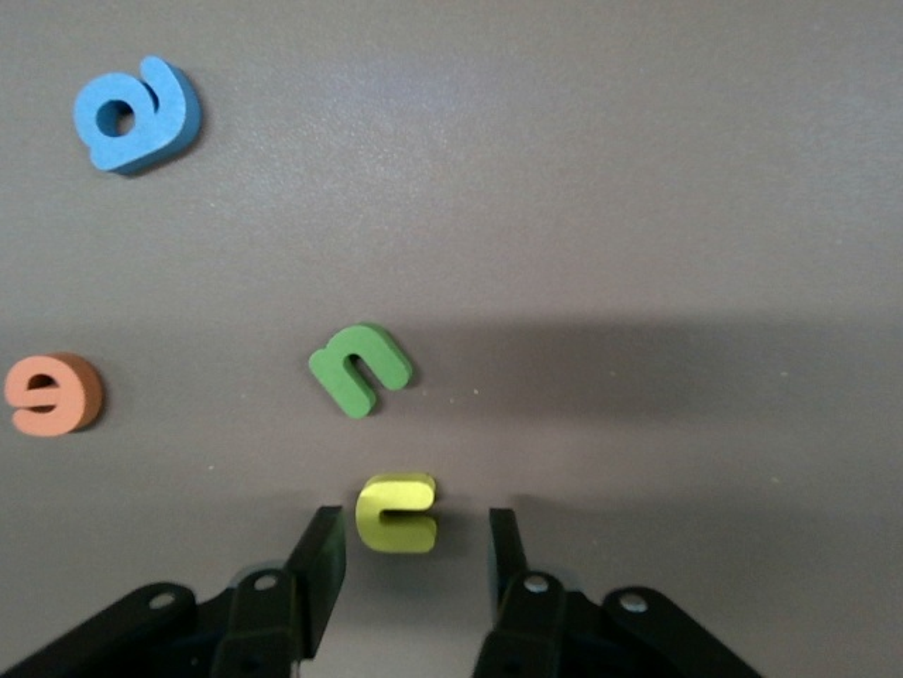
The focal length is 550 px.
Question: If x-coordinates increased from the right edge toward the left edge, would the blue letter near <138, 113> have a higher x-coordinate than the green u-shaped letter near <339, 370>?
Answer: yes

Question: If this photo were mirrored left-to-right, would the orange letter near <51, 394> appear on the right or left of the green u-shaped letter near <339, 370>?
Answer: right

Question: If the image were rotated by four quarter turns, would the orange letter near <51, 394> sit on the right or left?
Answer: left

